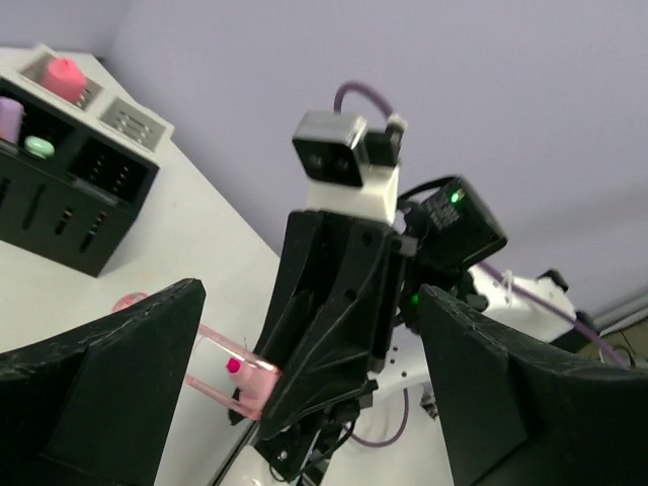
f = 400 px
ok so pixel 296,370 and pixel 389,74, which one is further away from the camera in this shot Farther: pixel 389,74
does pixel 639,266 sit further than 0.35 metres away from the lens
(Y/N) Y
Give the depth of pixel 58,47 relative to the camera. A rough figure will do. It's 0.73 metres away.
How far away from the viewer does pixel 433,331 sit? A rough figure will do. About 0.13 metres.
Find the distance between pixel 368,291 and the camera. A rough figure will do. Roughly 0.22 metres from the viewpoint.
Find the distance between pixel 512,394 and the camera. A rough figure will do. It's about 0.07 metres away.
